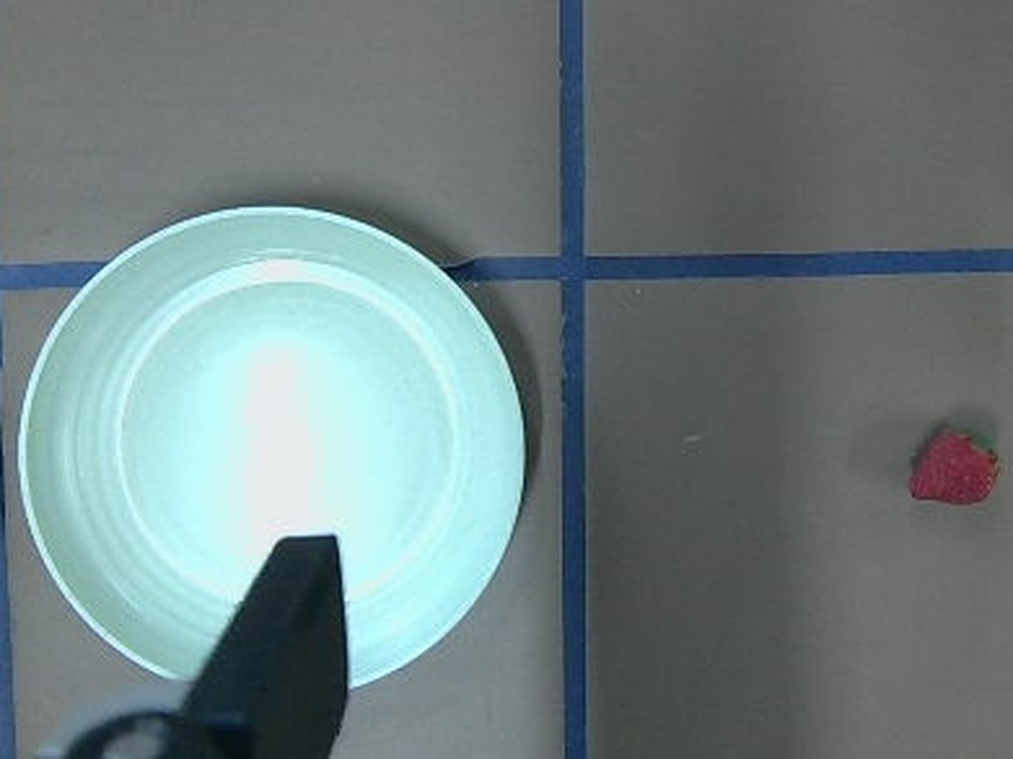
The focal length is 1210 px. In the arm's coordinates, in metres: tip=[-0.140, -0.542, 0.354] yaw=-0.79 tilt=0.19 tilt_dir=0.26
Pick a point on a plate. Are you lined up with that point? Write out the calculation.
Plate: pixel (268, 374)
Going straight down, the gripper lands at: (590, 319)
Offset right in the image ≈ -0.133 m
Offset up in the image ≈ -0.019 m
Image right, in the arm's axes = (cos(yaw), sin(yaw)) = (cos(-0.79), sin(-0.79)) = (0.704, -0.710)
Image up, in the arm's axes = (-sin(yaw), cos(yaw)) = (0.710, 0.704)
Move = offset right × image right + offset up × image up = -0.133 × (0.704, -0.710) + (-0.019) × (0.710, 0.704) = (-0.107, 0.081) m
New position = tip + move = (-0.140, -0.542) + (-0.107, 0.081) = (-0.247, -0.461) m
Distance to move = √((-0.107)² + 0.081²) = 0.134 m
Lined up (within 0.02 m)? 0.134 ≥ 0.02, so no
